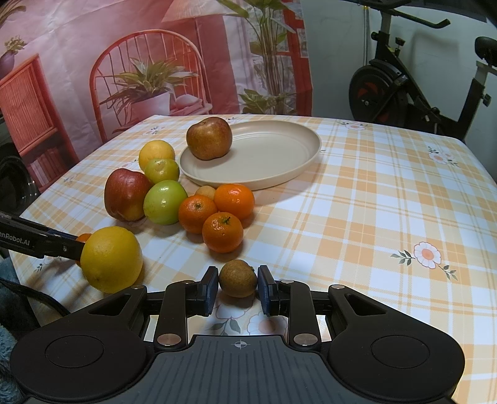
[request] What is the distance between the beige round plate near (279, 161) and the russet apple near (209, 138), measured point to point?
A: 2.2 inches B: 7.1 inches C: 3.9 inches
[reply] C
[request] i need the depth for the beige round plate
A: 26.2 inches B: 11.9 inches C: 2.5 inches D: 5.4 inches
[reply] B
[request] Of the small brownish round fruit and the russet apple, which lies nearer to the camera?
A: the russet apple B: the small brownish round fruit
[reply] B
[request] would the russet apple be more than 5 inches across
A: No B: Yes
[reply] A
